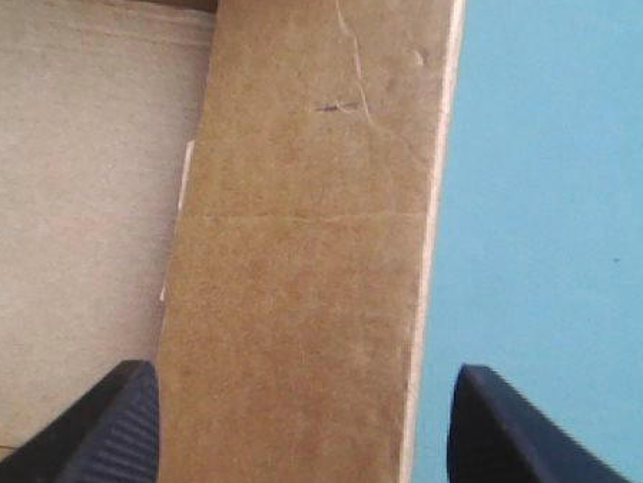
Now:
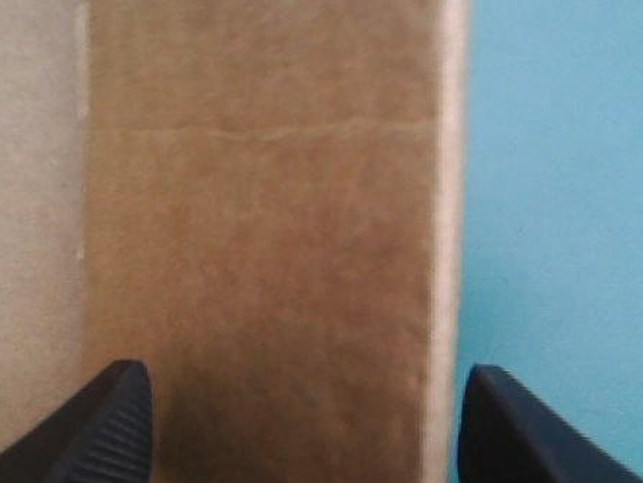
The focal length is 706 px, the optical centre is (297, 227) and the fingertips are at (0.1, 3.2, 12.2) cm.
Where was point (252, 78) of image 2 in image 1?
[322, 189]
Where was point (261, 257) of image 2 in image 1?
[320, 281]
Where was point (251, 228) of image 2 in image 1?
[313, 267]
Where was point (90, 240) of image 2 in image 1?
[176, 286]
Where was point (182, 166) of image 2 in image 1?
[262, 237]
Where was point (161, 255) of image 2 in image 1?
[239, 289]
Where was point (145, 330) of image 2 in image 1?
[221, 336]
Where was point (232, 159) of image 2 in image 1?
[302, 232]
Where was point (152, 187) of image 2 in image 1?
[236, 250]
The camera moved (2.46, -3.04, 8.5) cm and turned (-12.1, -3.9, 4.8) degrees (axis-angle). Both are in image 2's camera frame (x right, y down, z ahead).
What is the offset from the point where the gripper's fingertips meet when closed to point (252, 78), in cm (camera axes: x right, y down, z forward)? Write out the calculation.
In image 1: (322, 189)
Lens distortion: small
Without the rotation = (322, 189) rotated by (12.1, 3.9, -4.8) degrees = (362, 31)
Parallax in x = 362 - 252 = 110 px
Pixels from centre = 362 - 297 = 65 px
Depth = (focal length × move right - pixels from centre × move ahead) / parallax = (706 × 2.46 - 65 × 8.5) / 110 = (1736.76 - 552.5) / 110 = 1184.26 / 110 = 10.8 cm
Right of the camera = (x - centre x) × depth / focal length = (252 - 297) × 10.8 / 706 = -0.7 cm
Down from the camera = (y - centre y) × depth / focal length = (78 - 227) × 10.8 / 706 = -2.3 cm
Offset = (right, down, depth) - fingertips = (-0.7, -2.3, 10.8) - (0.1, 3.2, 12.2) = (-0.8, -5.5, -1.4) cm
Between the fingers? no
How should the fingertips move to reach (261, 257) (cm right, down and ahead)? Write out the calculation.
In image 1: (320, 281)
Lens distortion: small
Without the rotation = (320, 281) rotated by (12.1, 3.9, -4.8) degrees = (367, 127)
Parallax in y = 127 - 257 = -130 px
Pixels from centre = 127 - 227 = -100 px
Depth = (focal length × move down - pixels from centre × move ahead) / parallax = (706 × (-3.04) - (-100) × 8.5) / (-130) = (-2146.24 - (-850)) / (-130) = -1296.24 / (-130) = 10.0 cm
Right of the camera = (x - centre x) × depth / focal length = (261 - 297) × 10.0 / 706 = -0.5 cm
Down from the camera = (y - centre y) × depth / focal length = (257 - 227) × 10.0 / 706 = 0.4 cm
Offset = (right, down, depth) - fingertips = (-0.5, 0.4, 10.0) - (0.1, 3.2, 12.2) = (-0.6, -2.8, -2.2) cm
Between the fingers? no
